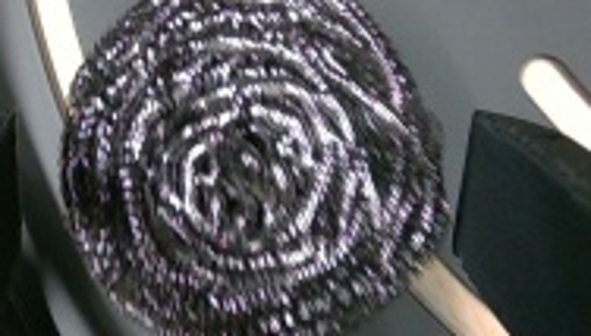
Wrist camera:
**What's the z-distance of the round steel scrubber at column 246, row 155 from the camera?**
Estimated at 0.095 m.

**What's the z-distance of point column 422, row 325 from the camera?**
Estimated at 0.140 m.

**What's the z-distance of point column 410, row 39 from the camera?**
Estimated at 0.136 m.

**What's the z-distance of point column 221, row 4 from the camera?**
Estimated at 0.097 m.

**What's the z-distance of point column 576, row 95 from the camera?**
Estimated at 0.137 m.

